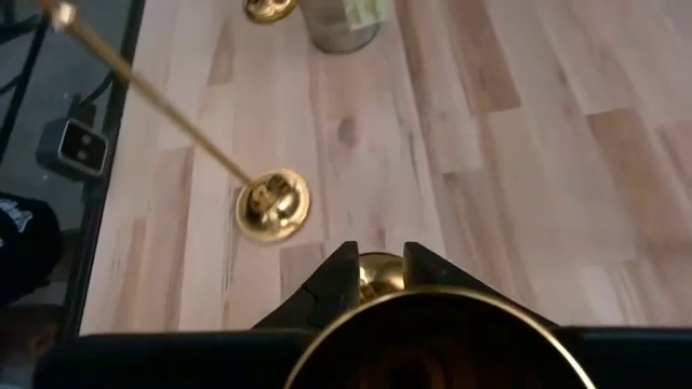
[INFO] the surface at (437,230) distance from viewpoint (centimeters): 27.5
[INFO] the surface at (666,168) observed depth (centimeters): 26.0
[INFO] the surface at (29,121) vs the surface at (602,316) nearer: surface at (602,316)
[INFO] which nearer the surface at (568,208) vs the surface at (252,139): surface at (568,208)
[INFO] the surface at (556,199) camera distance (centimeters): 26.7
